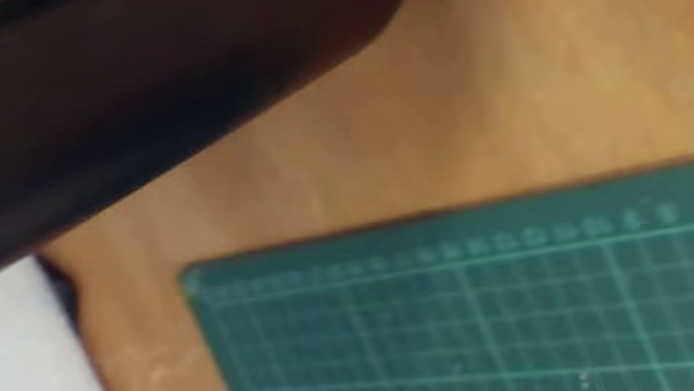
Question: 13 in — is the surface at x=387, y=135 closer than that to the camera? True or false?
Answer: False.

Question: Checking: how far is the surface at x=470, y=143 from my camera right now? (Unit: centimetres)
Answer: ~45.8 cm.

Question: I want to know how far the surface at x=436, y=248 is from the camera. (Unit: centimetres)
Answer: ~49.3 cm.

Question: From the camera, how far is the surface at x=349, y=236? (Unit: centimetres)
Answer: ~52.1 cm.

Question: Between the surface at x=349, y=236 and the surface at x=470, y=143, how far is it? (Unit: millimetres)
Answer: ~94 mm.

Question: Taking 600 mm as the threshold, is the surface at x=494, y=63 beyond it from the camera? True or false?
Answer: False.

